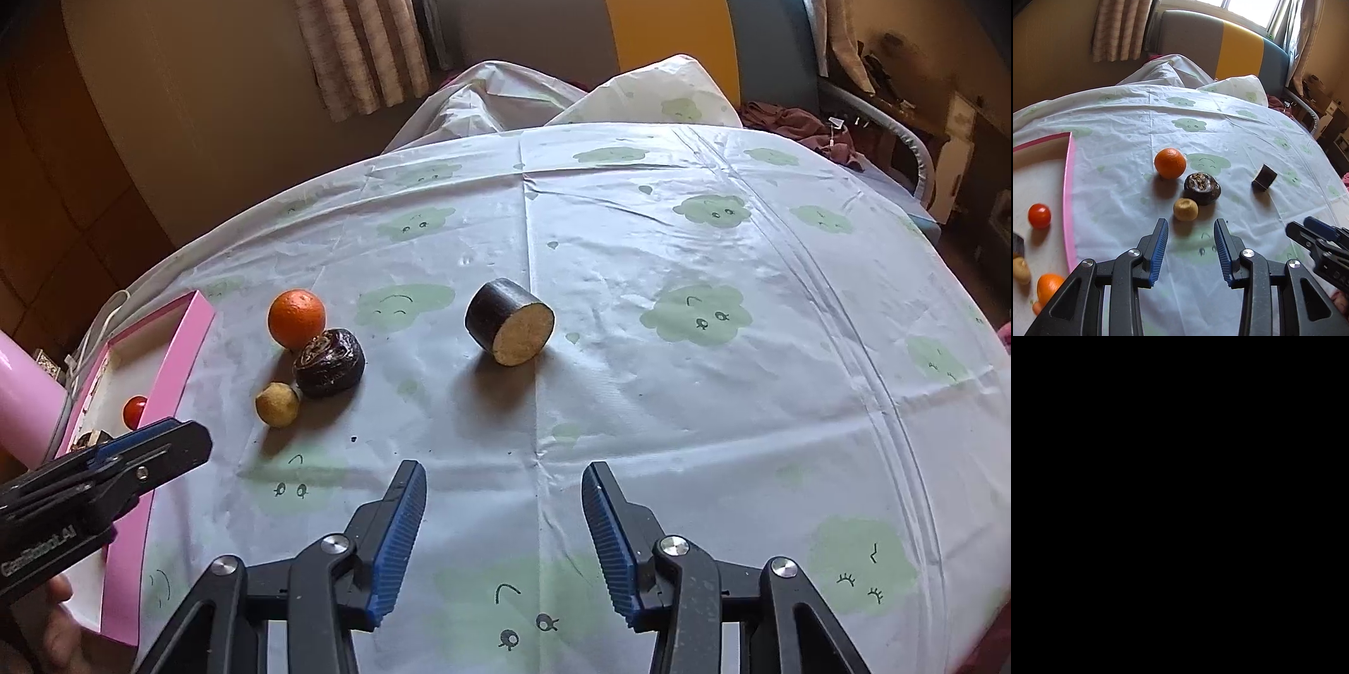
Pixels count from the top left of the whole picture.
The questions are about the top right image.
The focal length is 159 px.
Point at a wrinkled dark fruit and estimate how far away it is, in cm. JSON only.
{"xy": [1202, 188], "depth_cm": 17.8}
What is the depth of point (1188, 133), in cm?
26.8
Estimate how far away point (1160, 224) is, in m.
0.108
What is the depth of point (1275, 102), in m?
1.017
